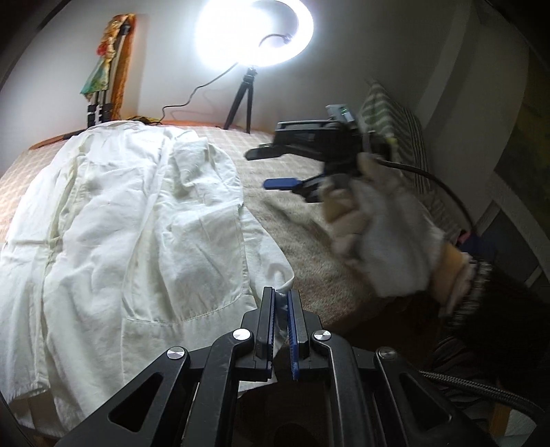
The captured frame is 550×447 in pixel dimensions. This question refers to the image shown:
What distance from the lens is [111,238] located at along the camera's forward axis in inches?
6.54

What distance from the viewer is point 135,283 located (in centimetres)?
14.5

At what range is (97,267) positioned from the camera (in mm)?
140

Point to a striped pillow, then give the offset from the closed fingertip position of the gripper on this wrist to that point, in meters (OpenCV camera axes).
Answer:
[395,113], offset (0.565, -0.626, 0.638)

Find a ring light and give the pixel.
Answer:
[254,31]

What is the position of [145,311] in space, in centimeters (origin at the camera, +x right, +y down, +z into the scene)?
(-10.0, 5.6, 13.1)

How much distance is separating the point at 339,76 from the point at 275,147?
72.7 centimetres

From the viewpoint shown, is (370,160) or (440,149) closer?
(370,160)

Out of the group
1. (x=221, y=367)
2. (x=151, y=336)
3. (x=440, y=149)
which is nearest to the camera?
(x=221, y=367)

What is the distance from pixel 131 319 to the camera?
121 mm

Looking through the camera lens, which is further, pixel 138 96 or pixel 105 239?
pixel 138 96

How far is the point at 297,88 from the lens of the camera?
62.8cm

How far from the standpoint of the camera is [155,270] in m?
0.161

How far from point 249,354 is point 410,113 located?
144.0 centimetres

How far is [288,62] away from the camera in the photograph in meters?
0.528

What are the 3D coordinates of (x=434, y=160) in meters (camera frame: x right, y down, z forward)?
(1.136, -0.555, 1.137)

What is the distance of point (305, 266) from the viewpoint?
0.799 ft

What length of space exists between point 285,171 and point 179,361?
419mm

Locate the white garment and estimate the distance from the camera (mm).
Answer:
(130,220), 190 mm
